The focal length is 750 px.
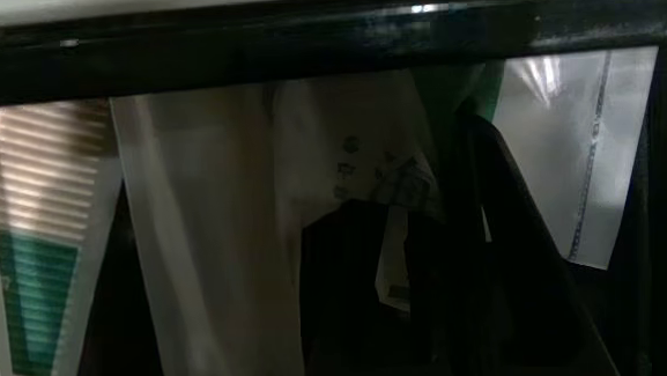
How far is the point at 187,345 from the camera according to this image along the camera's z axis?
0.442 feet

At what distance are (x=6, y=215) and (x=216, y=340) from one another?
4.6 cm

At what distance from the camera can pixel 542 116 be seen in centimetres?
13.7

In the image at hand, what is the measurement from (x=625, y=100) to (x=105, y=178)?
98 millimetres

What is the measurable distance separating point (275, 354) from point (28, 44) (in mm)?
69

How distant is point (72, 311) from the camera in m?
0.147

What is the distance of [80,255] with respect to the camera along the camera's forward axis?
0.476 ft

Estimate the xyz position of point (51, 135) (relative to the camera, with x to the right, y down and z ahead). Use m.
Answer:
(-0.051, -0.010, 0.140)

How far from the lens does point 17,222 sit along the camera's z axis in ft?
0.468

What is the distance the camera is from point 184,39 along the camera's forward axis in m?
0.088

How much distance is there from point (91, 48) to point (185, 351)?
0.212ft

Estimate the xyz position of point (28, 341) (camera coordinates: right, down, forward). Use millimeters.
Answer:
(-58, 29, 148)

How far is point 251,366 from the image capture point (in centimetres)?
13.4

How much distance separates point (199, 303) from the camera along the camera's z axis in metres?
0.133

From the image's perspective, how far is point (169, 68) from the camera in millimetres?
89

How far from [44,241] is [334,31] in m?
0.083

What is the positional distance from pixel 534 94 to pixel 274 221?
0.170 feet

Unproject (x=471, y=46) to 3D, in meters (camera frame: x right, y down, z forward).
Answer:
(0.016, -0.017, 0.087)
